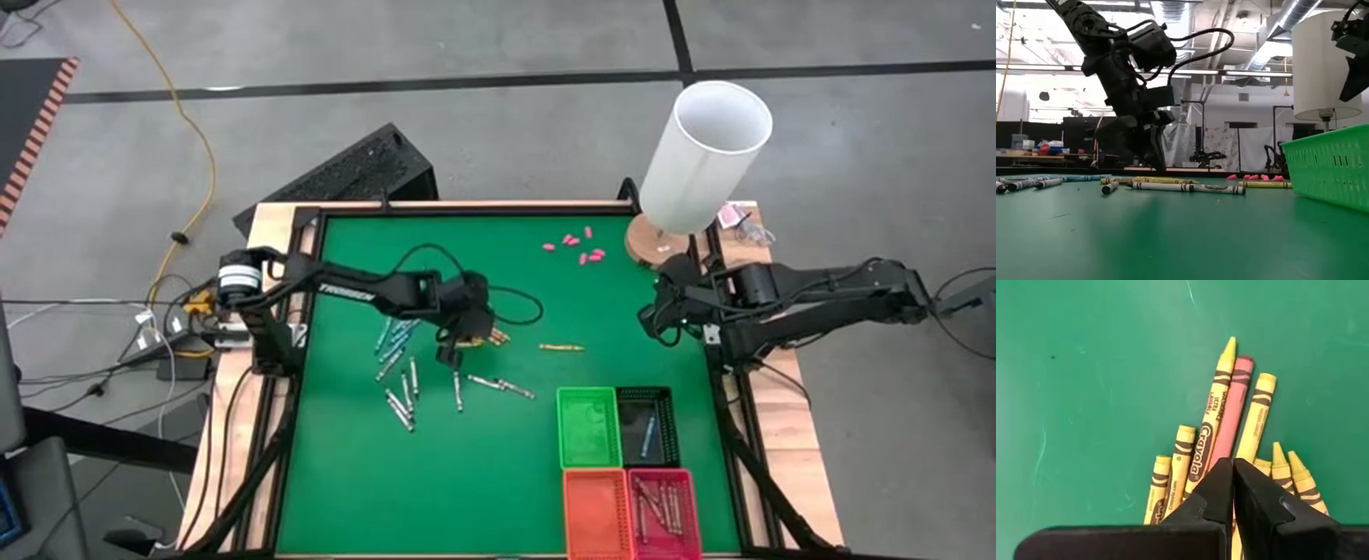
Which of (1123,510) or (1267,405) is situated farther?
(1123,510)

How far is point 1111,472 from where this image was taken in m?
0.159

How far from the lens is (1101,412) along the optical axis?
0.166 metres

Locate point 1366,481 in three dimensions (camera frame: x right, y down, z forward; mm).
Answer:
(83, 28, 112)

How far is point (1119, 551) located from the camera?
0.120ft

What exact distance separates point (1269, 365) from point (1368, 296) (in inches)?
2.24

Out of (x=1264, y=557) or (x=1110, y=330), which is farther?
(x=1110, y=330)

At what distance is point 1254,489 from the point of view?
0.244 feet

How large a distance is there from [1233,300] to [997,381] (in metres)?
0.171

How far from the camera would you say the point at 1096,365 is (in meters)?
0.170

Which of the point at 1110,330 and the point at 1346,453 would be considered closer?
the point at 1346,453

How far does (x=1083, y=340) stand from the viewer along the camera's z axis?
0.175 m

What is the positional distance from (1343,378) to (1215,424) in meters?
0.065

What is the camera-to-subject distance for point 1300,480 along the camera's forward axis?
115 mm

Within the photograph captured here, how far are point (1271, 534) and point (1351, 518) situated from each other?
8.1cm

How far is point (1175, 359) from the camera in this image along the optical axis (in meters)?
0.152

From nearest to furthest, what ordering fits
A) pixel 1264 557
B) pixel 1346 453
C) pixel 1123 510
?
pixel 1264 557 → pixel 1346 453 → pixel 1123 510

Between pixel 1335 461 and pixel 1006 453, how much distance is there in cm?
20.3

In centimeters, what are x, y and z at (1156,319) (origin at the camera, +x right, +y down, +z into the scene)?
(-1.4, -5.8, 15.8)

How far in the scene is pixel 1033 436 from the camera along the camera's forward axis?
184mm

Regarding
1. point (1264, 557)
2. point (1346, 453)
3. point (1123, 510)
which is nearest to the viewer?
point (1264, 557)

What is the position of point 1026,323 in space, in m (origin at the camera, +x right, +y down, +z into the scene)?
(-0.106, -0.066, 0.192)

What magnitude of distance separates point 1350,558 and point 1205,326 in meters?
0.134
